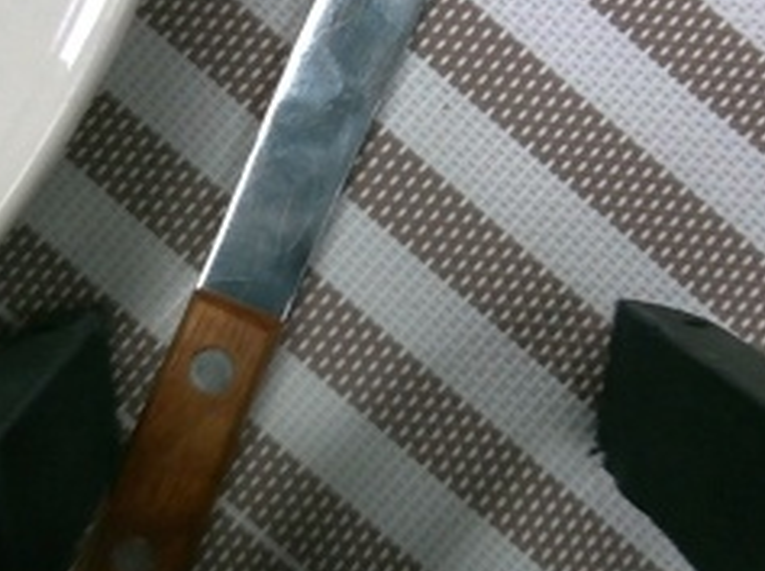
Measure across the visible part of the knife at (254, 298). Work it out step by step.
Physical span ~ 1.5 cm
Edges: (200, 276), (286, 312)
Span in pixels = sqrt((286 - 200)**2 + (312 - 276)**2) = 93 px
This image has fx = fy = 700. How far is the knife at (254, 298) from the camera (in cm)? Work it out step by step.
Distance from the camera = focal length * physical span / span in pixels = 700 * 1.5 / 93 = 11.3 cm
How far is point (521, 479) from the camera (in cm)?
11.6
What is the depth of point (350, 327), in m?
0.114
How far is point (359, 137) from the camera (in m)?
0.113
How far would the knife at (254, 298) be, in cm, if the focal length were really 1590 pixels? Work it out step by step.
Distance from the camera = focal length * physical span / span in pixels = 1590 * 1.5 / 93 = 25.6 cm
